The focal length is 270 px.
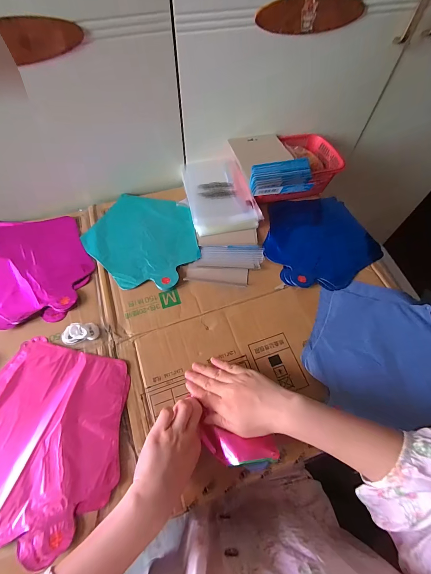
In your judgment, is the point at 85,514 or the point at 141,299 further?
the point at 141,299

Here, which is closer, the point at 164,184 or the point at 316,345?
the point at 316,345

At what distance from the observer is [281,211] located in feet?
1.997

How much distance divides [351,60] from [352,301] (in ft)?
1.711

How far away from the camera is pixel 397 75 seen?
1.065m

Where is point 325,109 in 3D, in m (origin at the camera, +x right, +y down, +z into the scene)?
(0.269, -0.435, 0.661)

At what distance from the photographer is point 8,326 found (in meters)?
0.451

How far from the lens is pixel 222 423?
1.179 feet

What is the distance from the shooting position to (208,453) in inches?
14.89

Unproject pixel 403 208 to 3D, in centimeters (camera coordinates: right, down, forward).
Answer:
(85.8, -35.8, 123.5)

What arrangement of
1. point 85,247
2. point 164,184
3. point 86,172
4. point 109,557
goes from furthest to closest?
point 164,184 > point 86,172 > point 85,247 > point 109,557

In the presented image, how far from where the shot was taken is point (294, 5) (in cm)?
43.7

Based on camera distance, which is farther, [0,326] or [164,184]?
[164,184]

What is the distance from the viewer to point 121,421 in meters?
0.388

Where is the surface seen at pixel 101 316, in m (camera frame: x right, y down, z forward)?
(-0.197, 0.051, 0.467)

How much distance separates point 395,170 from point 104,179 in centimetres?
124.4

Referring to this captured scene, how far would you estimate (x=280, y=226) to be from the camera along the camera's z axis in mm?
583

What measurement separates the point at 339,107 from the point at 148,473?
0.828 m

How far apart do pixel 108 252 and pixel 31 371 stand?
0.242 m

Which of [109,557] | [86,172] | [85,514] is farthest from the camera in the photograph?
[86,172]

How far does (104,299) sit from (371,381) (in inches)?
18.33

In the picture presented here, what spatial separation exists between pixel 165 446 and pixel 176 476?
3.5cm

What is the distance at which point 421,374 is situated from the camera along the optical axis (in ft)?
1.447
